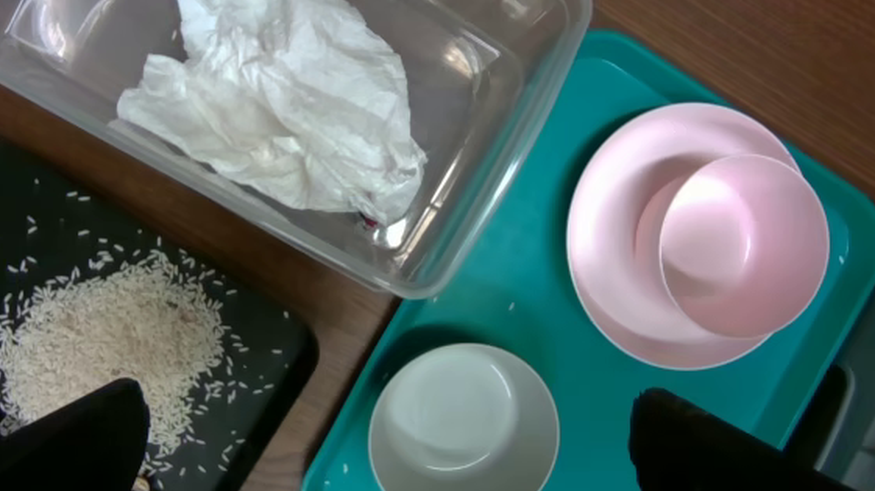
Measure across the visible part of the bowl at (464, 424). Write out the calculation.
Physical span ~ 12.2 cm
Opposite edges: (370, 426), (557, 426)
Apparent span = 557 - 370 = 187 px
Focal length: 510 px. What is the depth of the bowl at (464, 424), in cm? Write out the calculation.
Distance = focal length * physical span / apparent span = 510 * 12.2 / 187 = 33.3 cm
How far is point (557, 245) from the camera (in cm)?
36.4
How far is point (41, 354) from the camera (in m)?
0.326
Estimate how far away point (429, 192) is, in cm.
35.1
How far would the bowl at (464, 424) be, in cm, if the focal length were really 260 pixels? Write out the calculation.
Distance = focal length * physical span / apparent span = 260 * 12.2 / 187 = 17.0 cm
